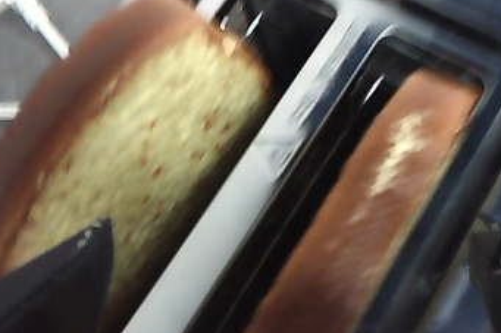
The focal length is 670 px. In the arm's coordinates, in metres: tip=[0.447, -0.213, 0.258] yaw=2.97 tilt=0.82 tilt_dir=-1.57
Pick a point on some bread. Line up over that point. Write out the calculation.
Bread: at (344, 266)
Where the gripper would land: (307, 258)
Gap right in the image ≈ 0.009 m
Gap up in the image ≈ -0.003 m
Image right, in the arm's axes = (cos(yaw), sin(yaw)) = (cos(2.97), sin(2.97)) = (-0.985, 0.171)
Image up, in the arm's axes = (-sin(yaw), cos(yaw)) = (-0.171, -0.985)
Move = gap right * image right + gap up * image up = 0.009 * (-0.985, 0.171) + (-0.003) * (-0.171, -0.985) = (-0.008, 0.004) m
New position = tip + move = (0.447, -0.213) + (-0.008, 0.004) = (0.439, -0.209) m
Distance to move = sqrt((-0.008)^2 + 0.004^2) = 0.009 m
Lined up already (within 0.02 m)? 0.009 < 0.02, so yes
